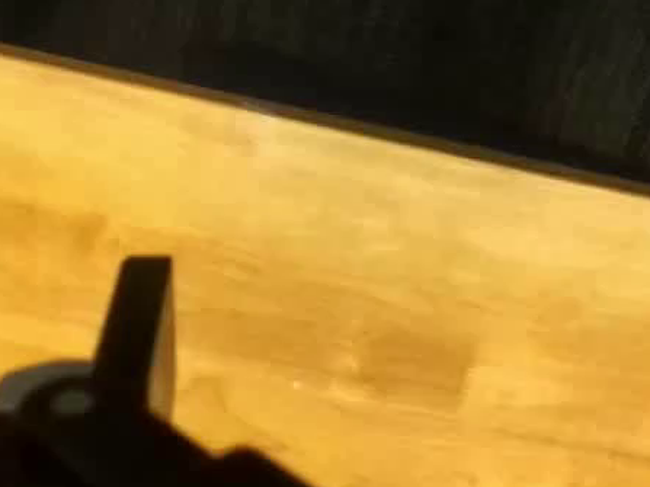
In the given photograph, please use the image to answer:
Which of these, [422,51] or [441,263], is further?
[422,51]

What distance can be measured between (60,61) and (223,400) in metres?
0.204

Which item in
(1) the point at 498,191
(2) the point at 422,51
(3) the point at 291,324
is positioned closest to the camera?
(1) the point at 498,191

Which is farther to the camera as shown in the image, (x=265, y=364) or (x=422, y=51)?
(x=422, y=51)

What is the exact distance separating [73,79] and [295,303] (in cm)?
16.2

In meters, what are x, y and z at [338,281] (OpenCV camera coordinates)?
(0.006, 0.019, 0.554)

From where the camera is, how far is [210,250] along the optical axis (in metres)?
0.554

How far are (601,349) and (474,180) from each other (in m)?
0.112

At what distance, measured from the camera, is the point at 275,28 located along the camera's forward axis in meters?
1.281

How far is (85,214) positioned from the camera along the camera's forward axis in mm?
553

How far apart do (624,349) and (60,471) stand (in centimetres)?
48.2

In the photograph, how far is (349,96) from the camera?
1308 mm

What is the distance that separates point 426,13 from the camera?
4.106 ft

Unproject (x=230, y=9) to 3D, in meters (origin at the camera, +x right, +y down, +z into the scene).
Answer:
(-0.115, -0.283, 1.278)

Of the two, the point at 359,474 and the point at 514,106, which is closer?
the point at 359,474

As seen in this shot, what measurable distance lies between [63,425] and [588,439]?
0.503 m

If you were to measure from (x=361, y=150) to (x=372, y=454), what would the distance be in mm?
177

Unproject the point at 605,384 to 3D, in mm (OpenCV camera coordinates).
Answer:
(145, 73, 561)

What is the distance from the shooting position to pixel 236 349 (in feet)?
1.891

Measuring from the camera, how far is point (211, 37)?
1298 mm

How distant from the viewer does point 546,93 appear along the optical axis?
4.187 ft

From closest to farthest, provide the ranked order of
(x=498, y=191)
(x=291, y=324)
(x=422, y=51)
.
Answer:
(x=498, y=191) → (x=291, y=324) → (x=422, y=51)

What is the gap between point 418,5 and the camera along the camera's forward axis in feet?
4.094
